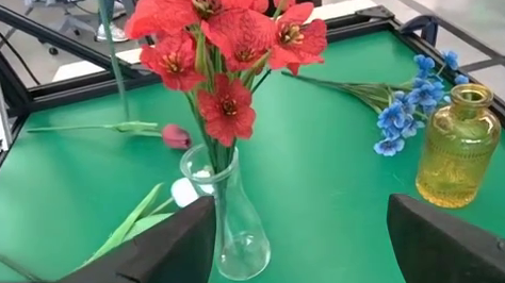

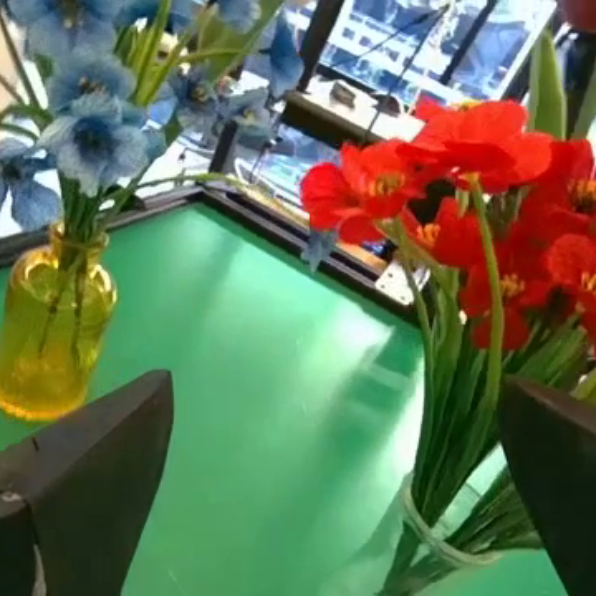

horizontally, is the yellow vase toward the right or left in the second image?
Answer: left
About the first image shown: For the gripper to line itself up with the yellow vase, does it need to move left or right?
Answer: right
